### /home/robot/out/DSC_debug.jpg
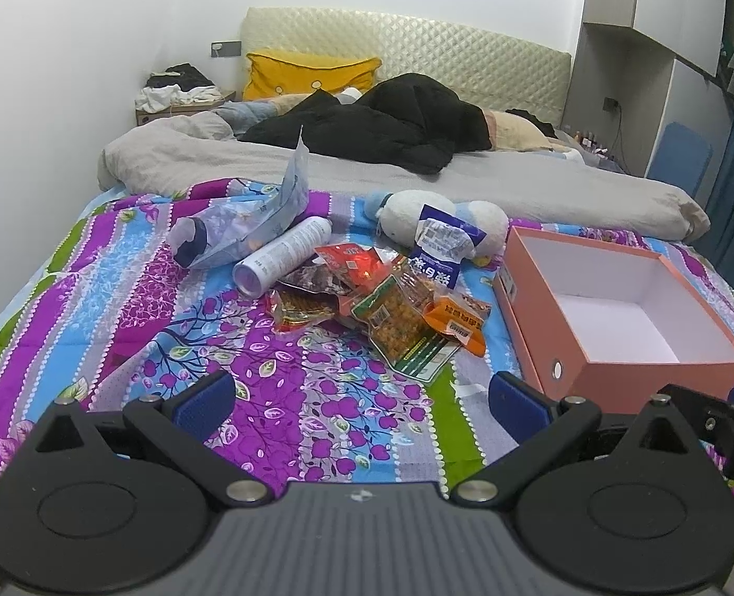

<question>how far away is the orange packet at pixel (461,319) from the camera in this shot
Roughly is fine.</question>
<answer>The depth is 0.52 m.</answer>
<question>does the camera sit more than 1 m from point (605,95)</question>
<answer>Yes</answer>
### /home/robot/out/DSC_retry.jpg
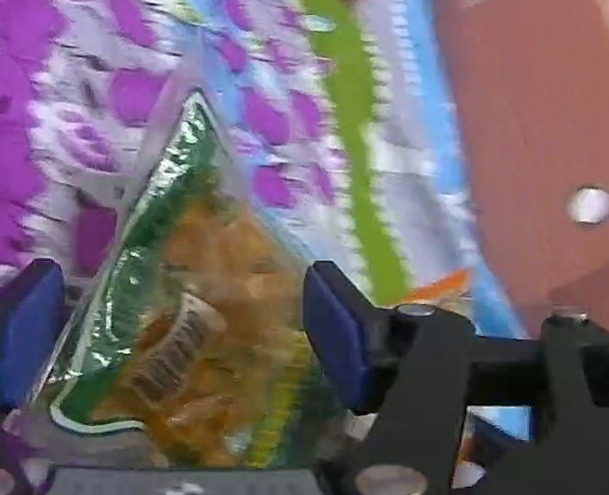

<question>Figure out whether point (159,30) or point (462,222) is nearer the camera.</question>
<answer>The nearer one is point (159,30).</answer>
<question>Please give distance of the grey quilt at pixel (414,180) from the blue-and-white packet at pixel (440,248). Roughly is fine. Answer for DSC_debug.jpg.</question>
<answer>Straight line: 0.34 m.</answer>
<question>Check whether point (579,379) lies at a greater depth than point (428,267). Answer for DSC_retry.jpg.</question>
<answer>No</answer>
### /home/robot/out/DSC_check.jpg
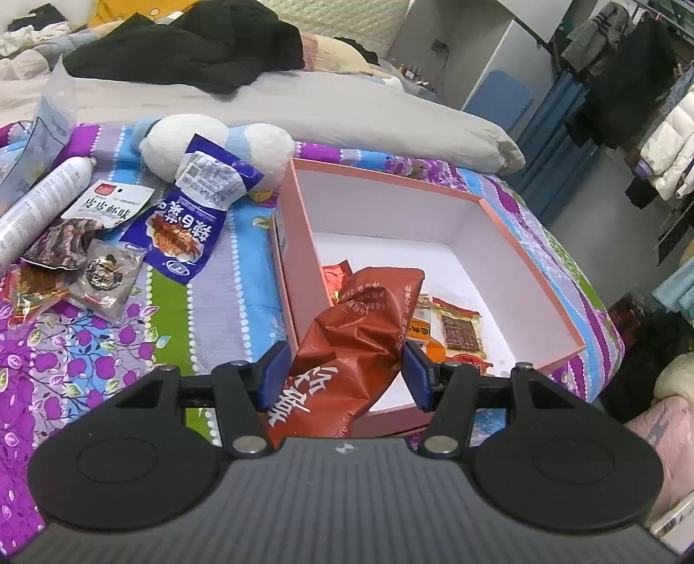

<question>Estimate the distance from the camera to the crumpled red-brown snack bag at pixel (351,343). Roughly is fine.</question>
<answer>About 0.15 m from the camera.</answer>
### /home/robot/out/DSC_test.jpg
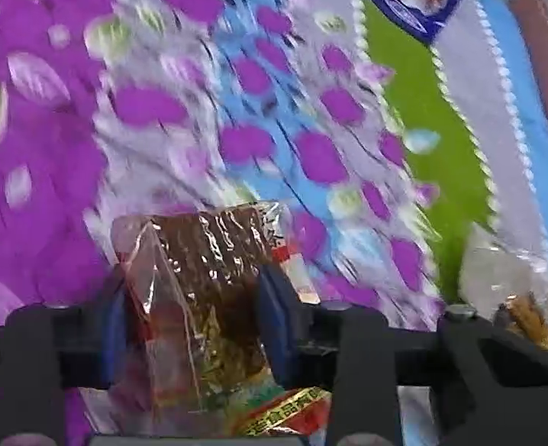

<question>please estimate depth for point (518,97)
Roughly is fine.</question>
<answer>Approximately 0.34 m.</answer>
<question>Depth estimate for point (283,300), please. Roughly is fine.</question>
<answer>Somewhere near 0.12 m.</answer>
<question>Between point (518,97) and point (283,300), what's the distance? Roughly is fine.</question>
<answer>Somewhere around 0.29 m.</answer>
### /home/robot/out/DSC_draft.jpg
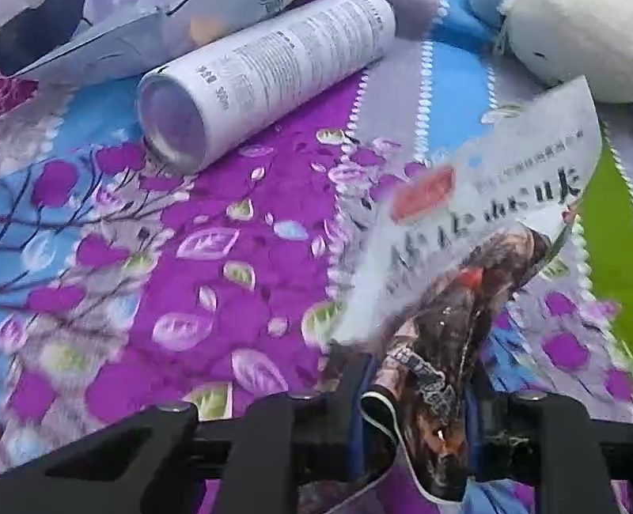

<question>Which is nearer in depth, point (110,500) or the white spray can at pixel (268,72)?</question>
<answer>The nearer one is point (110,500).</answer>
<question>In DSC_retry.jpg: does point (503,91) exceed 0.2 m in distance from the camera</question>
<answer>Yes</answer>
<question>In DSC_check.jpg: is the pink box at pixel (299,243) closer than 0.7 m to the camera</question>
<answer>Yes</answer>
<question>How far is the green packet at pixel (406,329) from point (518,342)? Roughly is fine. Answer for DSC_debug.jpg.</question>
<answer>0.16 m</answer>
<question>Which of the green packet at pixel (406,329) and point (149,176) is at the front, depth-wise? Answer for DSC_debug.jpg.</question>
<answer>The green packet at pixel (406,329) sits closer.</answer>
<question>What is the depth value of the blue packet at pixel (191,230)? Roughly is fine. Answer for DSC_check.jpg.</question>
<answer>0.36 m from the camera.</answer>
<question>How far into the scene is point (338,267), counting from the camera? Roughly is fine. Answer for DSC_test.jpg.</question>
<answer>The camera is 0.21 m from point (338,267).</answer>
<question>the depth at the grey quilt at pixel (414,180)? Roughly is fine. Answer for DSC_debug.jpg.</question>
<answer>0.88 m or so.</answer>
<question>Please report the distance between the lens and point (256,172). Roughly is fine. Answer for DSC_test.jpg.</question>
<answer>0.21 m from the camera.</answer>
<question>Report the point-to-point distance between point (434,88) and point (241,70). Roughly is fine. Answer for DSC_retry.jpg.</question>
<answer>About 0.20 m apart.</answer>
